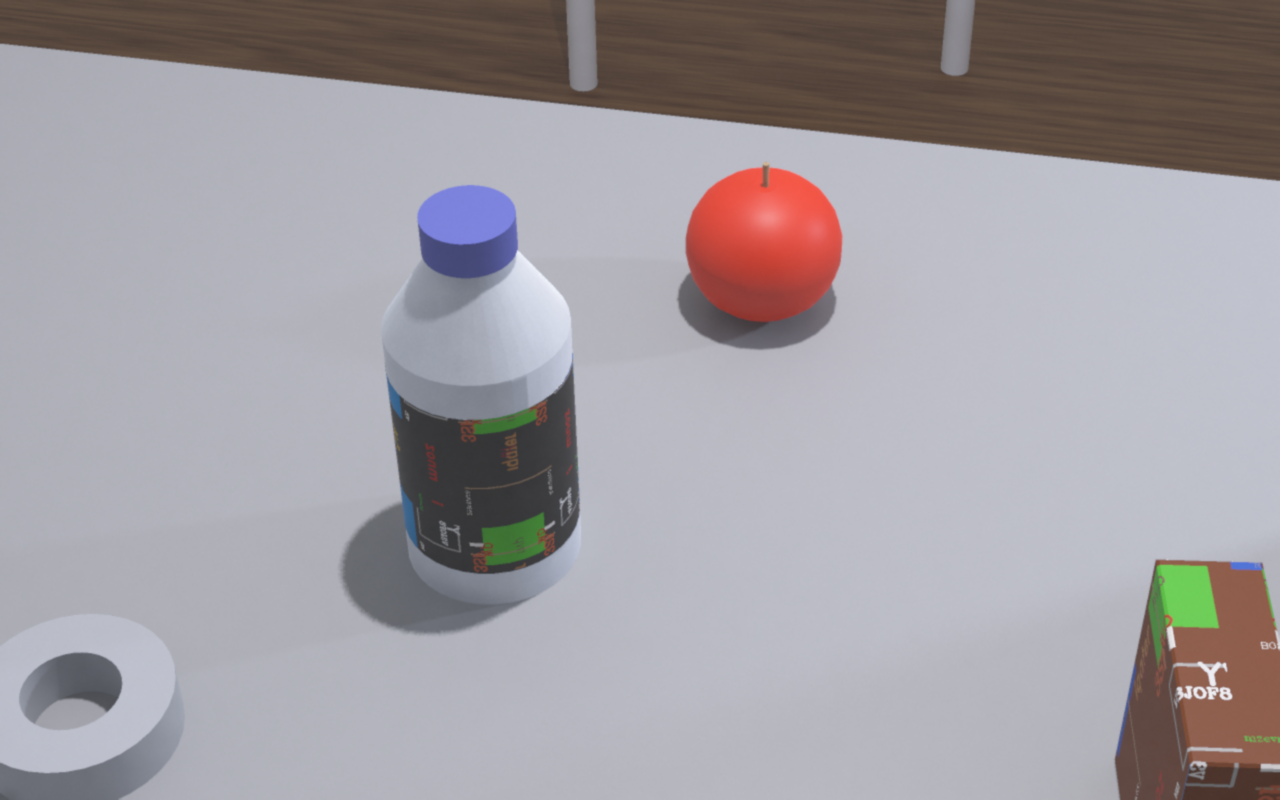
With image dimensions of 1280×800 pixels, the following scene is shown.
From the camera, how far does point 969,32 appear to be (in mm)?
2167

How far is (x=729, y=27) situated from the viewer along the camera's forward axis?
2.27 metres

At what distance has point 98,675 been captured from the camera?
2.281 feet

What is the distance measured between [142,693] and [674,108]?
1.54 m

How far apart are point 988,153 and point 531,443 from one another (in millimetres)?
319

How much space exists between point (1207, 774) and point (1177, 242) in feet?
1.17

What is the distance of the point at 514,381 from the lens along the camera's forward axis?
665 millimetres

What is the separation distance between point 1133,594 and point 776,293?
17.5 centimetres

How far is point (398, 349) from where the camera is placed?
0.67 m

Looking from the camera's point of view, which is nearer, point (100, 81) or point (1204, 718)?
point (1204, 718)

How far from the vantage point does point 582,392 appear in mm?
807

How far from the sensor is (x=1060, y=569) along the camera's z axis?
735 mm

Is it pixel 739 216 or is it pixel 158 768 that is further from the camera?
pixel 739 216

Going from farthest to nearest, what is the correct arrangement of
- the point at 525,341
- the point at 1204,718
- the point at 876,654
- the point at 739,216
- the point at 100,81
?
the point at 100,81 → the point at 739,216 → the point at 876,654 → the point at 525,341 → the point at 1204,718

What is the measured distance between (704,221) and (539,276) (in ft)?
0.48

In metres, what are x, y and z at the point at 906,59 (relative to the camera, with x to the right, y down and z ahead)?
(0.275, -0.351, 2.220)

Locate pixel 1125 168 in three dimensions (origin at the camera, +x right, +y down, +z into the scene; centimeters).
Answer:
(20.5, -9.8, 90.8)

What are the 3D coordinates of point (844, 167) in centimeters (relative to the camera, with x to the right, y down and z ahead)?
(8.7, -9.8, 91.2)

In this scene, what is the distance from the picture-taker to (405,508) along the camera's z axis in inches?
28.41

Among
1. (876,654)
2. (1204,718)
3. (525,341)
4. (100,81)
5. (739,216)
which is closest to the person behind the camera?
(1204,718)

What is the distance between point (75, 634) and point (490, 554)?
0.446 ft

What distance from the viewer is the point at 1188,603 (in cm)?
59.9

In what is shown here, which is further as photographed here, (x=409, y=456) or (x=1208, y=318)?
(x=1208, y=318)
